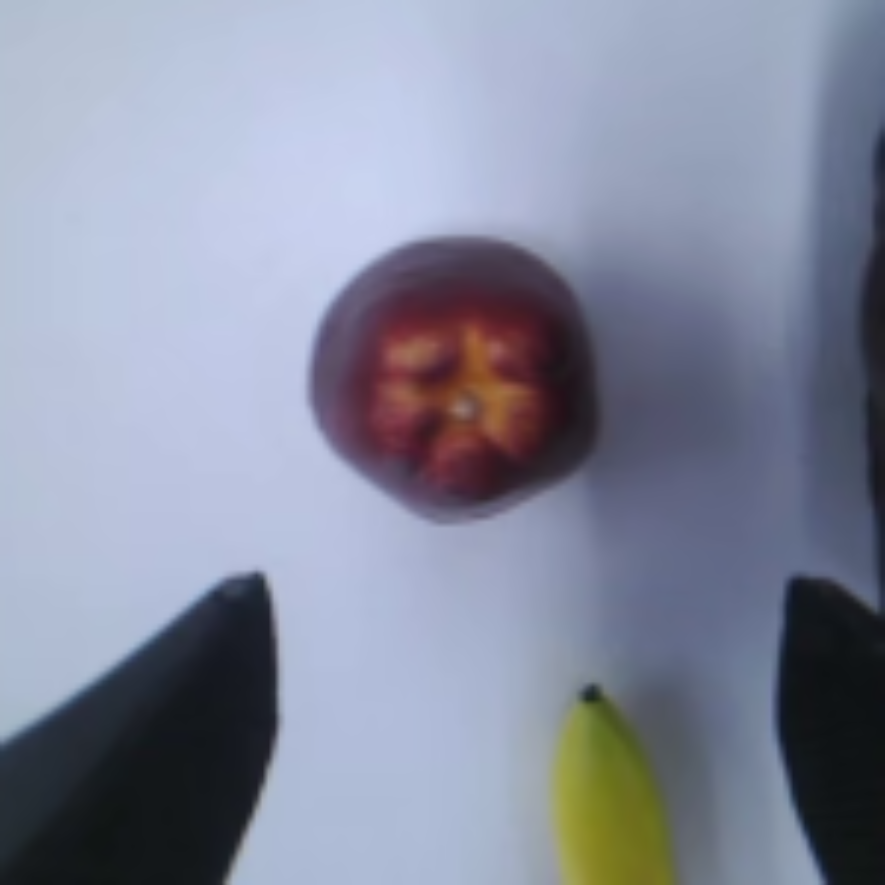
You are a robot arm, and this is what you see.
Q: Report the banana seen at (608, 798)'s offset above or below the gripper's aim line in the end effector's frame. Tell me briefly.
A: Looks like 4.5 inches down.
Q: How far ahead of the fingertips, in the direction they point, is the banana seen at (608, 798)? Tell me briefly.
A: Around 3.7 inches forward.
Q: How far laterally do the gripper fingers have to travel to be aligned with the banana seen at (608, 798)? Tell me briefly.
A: I'd say 0.9 inches right.
